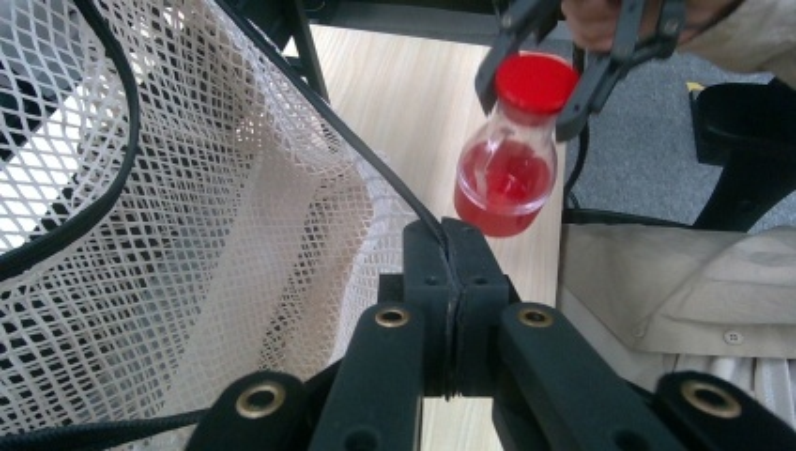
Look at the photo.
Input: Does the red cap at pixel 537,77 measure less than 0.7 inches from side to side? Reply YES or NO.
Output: NO
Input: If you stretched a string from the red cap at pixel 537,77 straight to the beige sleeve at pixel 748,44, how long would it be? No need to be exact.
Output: 9 inches
